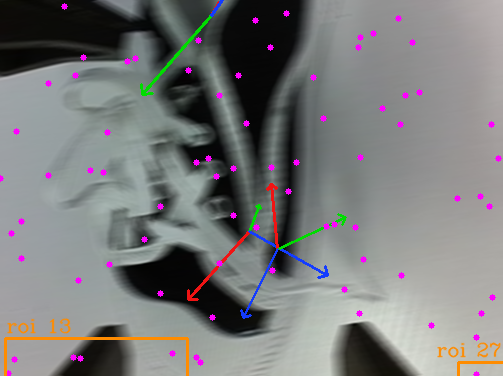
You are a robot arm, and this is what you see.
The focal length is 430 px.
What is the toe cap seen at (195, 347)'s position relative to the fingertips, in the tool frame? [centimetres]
left by 1.6, down by 7.0 and forward by 4.8
